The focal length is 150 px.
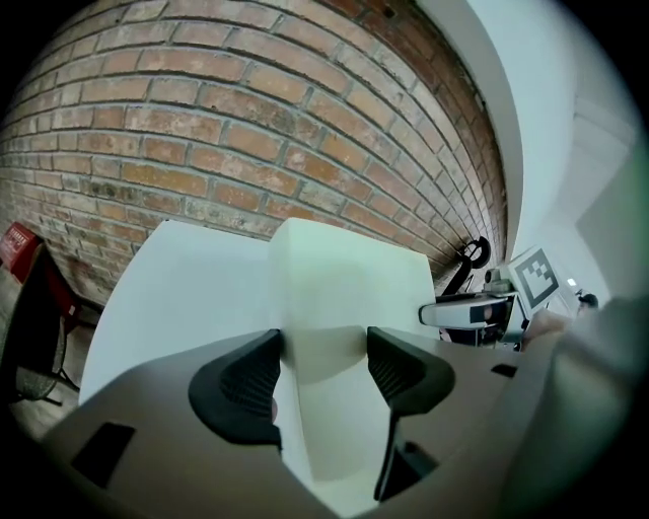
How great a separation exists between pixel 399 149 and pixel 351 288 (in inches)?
15.59

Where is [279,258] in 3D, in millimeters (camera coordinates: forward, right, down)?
(96, -28, 1)

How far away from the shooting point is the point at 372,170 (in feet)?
1.107

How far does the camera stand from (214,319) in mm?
214

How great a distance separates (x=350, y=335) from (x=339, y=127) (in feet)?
1.169

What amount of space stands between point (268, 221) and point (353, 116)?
1.004 ft

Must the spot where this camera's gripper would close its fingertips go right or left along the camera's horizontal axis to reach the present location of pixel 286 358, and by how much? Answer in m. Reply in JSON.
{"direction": "left", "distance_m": 0.030}

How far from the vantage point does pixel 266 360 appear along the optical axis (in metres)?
0.069

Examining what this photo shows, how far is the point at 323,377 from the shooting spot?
0.079 m

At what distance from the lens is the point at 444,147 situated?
0.319 m

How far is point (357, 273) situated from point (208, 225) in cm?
38.6

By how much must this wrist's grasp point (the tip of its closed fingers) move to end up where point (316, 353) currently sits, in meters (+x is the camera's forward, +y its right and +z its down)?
(-0.029, -0.012, 0.003)

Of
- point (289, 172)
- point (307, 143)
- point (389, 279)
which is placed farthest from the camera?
point (289, 172)

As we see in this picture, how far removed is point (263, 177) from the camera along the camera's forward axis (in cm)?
29.1

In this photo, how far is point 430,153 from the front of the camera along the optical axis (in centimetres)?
32.9

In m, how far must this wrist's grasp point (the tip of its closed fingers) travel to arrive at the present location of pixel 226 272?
0.270

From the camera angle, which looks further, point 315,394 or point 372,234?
point 372,234

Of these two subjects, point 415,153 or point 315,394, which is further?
point 415,153

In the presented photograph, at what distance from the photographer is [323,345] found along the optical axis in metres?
0.084

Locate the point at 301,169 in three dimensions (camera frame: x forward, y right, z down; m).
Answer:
(0.301, -0.046, -0.188)

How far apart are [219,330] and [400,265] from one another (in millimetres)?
274

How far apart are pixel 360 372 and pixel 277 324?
6.7 cm

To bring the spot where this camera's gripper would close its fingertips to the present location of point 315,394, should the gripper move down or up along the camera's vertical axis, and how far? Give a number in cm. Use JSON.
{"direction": "down", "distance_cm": 3.0}

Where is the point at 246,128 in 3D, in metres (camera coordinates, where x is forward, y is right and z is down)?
(0.217, -0.142, -0.241)

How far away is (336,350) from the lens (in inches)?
3.40

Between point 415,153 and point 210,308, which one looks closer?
point 210,308

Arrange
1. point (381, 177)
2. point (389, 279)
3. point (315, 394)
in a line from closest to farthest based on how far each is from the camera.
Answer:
point (315, 394)
point (389, 279)
point (381, 177)
